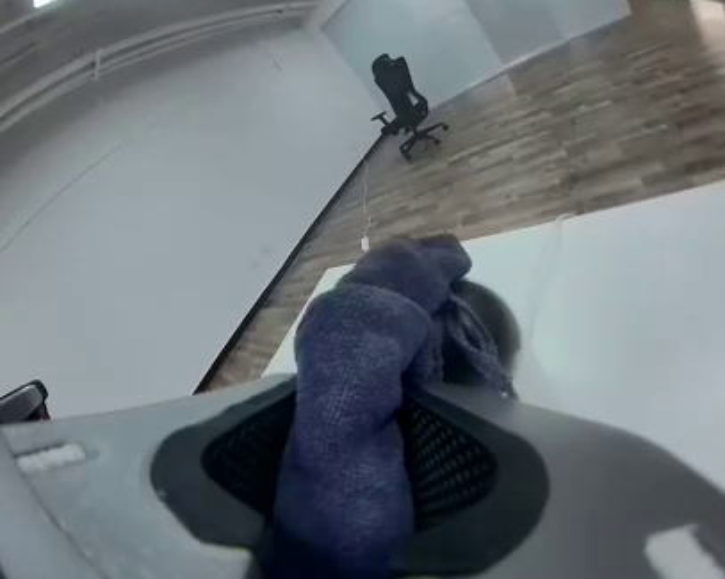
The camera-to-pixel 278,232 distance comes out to 285 cm.
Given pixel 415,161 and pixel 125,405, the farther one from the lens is pixel 415,161.
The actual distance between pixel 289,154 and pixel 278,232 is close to 103 cm.
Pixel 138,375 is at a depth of 180 cm.
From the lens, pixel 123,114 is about 162 cm away.
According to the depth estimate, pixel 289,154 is 296 cm from the camera.
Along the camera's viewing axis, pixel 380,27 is 291 cm out.
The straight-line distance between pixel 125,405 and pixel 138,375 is 27 cm.
